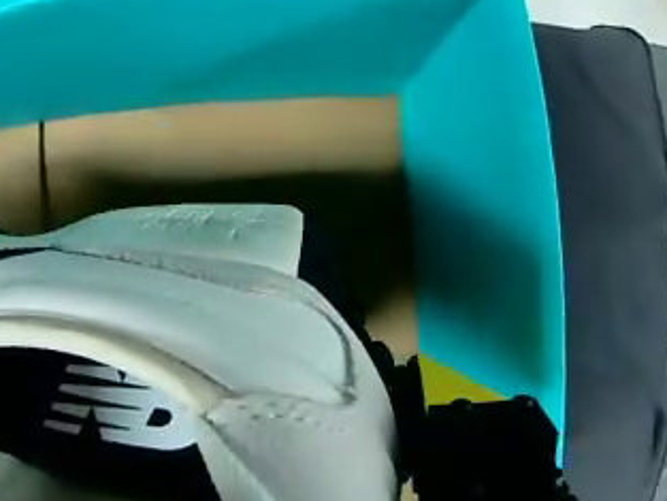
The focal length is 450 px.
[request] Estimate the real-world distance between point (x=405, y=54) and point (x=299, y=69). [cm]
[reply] Around 4.7 centimetres.
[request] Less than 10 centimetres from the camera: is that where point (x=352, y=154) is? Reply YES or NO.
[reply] NO.
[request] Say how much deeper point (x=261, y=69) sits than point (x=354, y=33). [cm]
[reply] Around 3.2 centimetres.
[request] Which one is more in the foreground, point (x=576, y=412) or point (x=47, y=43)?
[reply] Point (x=47, y=43).
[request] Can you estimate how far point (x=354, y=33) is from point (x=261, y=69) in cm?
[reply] Around 5.1 centimetres.
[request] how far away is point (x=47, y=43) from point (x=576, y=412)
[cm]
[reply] Around 36.1 centimetres.
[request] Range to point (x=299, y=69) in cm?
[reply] Around 18.4 centimetres.
